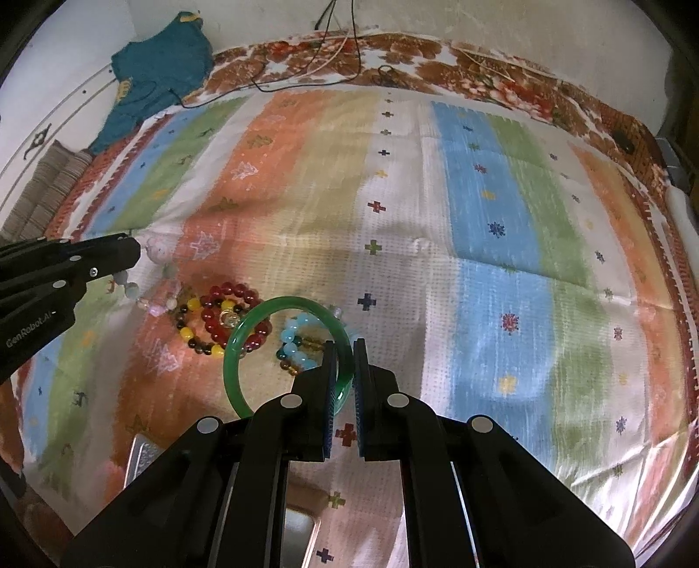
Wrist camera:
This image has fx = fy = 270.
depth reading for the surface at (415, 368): 20.6 cm.
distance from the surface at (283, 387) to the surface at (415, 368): 10.9 cm.
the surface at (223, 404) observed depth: 19.8 cm.
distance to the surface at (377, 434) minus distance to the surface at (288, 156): -27.0 cm.
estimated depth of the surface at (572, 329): 21.3 cm.
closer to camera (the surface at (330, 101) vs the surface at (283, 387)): The surface at (283, 387).
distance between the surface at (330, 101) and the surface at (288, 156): 18.4 cm.
